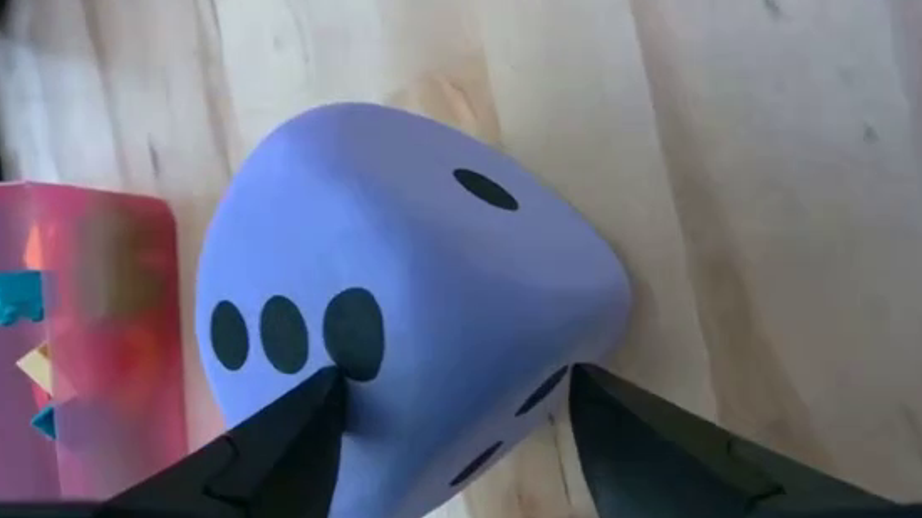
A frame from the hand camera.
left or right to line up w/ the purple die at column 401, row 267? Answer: Left, that's it.
